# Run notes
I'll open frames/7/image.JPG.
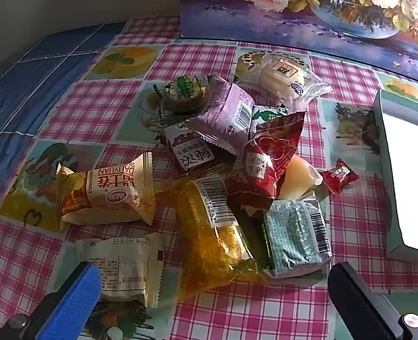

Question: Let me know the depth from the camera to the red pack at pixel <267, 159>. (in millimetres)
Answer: About 195 mm.

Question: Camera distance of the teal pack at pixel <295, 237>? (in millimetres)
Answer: About 194 mm.

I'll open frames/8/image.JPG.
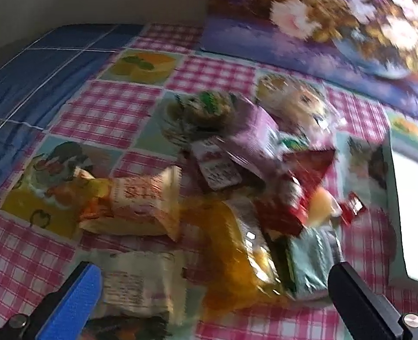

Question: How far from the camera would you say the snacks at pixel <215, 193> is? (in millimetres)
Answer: About 239 mm.

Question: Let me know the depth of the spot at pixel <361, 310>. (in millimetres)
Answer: About 70 mm.

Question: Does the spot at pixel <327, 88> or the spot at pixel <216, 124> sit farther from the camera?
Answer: The spot at pixel <327, 88>.

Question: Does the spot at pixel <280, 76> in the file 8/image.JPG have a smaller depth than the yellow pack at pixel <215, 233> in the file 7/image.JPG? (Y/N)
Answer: N.

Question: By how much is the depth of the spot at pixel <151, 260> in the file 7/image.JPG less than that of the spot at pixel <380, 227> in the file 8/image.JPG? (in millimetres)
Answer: 54 mm.

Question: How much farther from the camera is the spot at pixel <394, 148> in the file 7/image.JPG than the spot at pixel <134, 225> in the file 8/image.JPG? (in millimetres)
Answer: 58 mm.

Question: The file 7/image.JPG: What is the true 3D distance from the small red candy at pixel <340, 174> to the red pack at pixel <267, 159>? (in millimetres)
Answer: About 96 mm.

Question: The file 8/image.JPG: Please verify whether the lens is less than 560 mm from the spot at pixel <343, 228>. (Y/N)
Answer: Y.

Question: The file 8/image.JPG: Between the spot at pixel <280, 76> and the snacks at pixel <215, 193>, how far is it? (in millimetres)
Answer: About 287 mm.

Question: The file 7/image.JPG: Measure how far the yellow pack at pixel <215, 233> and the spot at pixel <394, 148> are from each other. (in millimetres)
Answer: About 256 mm.

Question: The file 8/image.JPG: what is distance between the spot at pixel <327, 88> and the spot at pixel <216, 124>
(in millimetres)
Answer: About 241 mm.

